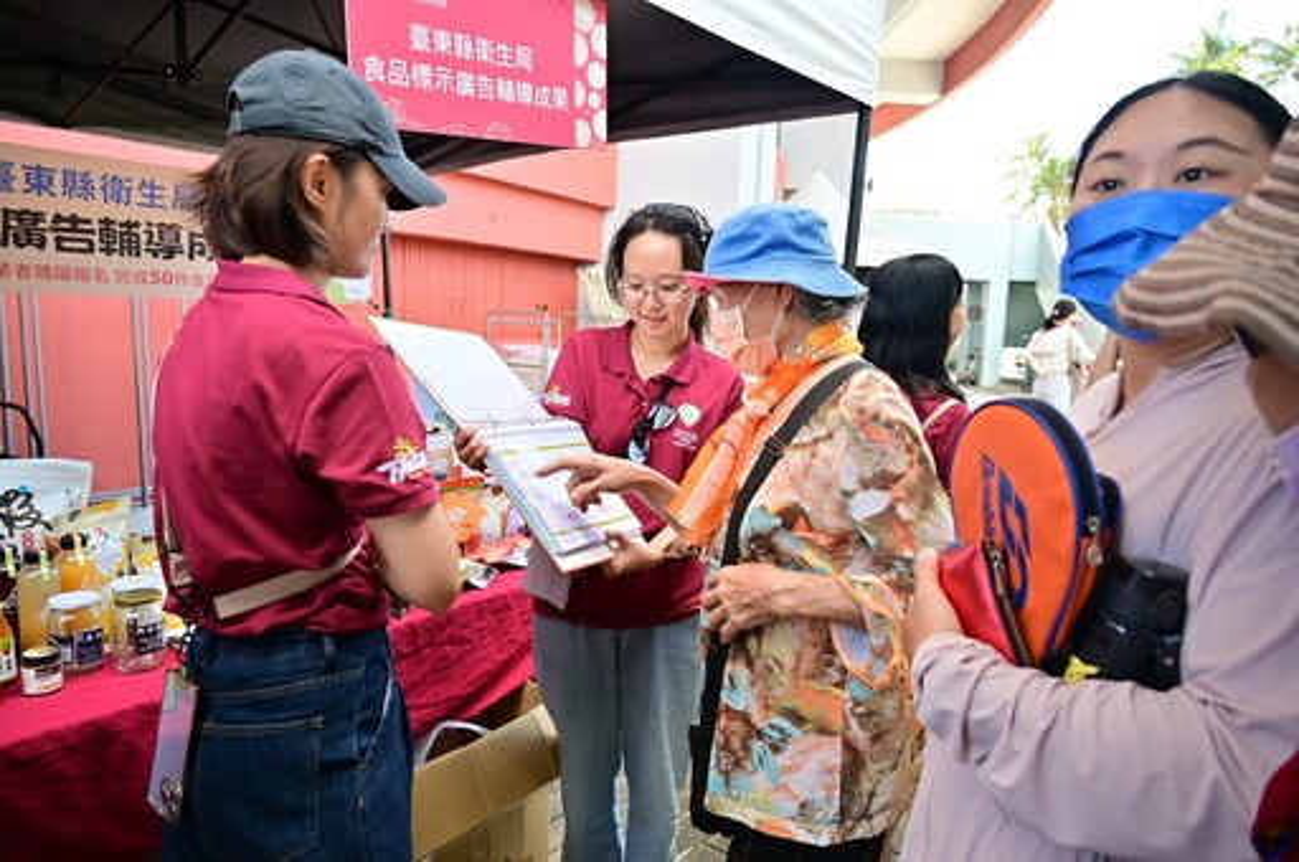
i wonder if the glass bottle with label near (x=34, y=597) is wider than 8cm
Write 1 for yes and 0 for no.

0

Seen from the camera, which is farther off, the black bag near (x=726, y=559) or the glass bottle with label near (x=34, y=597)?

Farther: the glass bottle with label

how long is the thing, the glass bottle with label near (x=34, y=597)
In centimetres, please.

15.7cm.

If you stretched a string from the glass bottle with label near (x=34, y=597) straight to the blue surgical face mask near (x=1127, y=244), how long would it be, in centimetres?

Looks like 161.4cm.

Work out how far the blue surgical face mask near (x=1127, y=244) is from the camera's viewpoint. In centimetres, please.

It's about 70.9cm away.

